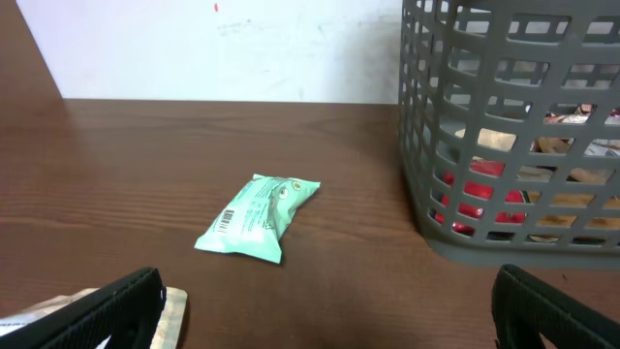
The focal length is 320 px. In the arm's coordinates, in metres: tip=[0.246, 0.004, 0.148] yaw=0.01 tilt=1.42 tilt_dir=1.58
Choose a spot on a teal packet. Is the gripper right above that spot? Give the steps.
Teal packet: at (246, 231)
Spot straight below the gripper: below the image
Gap right in the image ≈ -0.060 m
Gap up in the image ≈ 0.150 m
Image right, in the arm's axes = (cos(yaw), sin(yaw)) = (cos(0.01), sin(0.01)) = (1.000, 0.010)
Image up, in the arm's axes = (-sin(yaw), cos(yaw)) = (-0.010, 1.000)
Move = gap right × image right + gap up × image up = -0.060 × (1.000, 0.010) + 0.150 × (-0.010, 1.000) = (-0.061, 0.149) m
Goal = tip + move = (0.246, 0.004) + (-0.061, 0.149) = (0.185, 0.153) m
Distance to move = √((-0.061)² + 0.149²) = 0.161 m
Lined up (within 0.02 m)? 0.161 ≥ 0.02, so no
